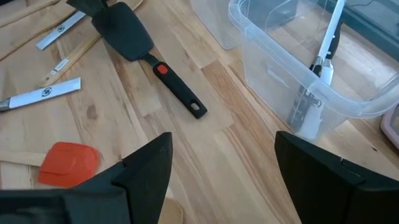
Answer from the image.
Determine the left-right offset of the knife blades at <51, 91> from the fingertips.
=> Approximately 0.297 metres to the left.
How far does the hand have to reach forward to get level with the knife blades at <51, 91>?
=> Roughly 0.286 metres.
